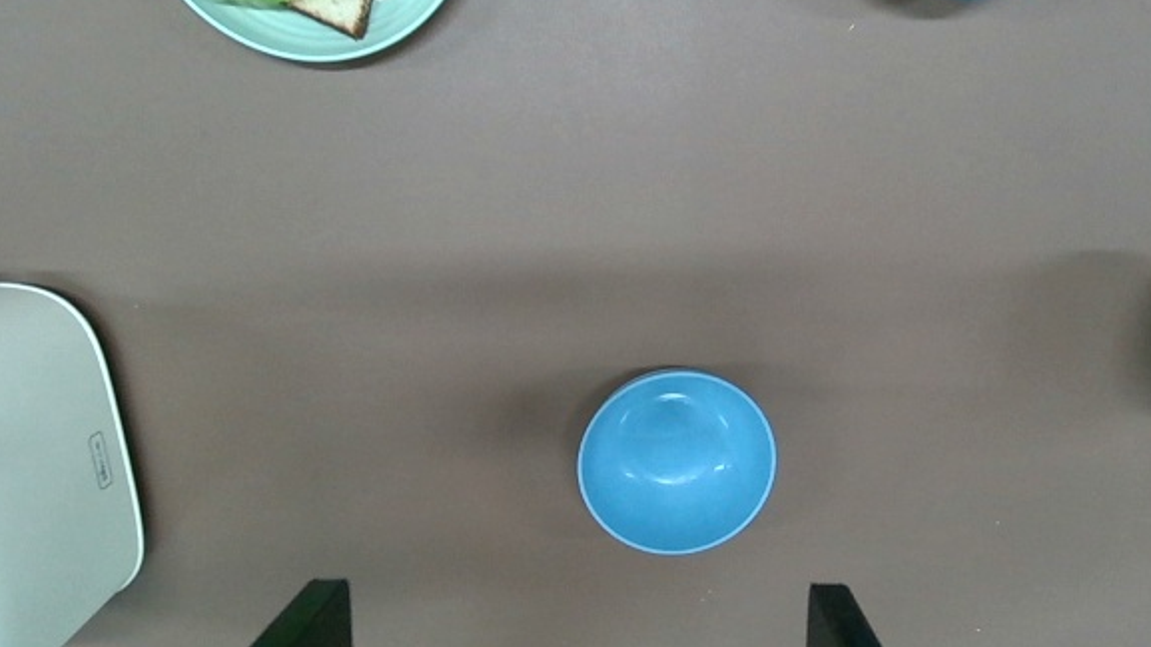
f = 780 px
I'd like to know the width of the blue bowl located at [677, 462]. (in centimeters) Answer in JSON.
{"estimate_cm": 13.7}
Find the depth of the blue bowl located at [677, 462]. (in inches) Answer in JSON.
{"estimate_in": 22.3}
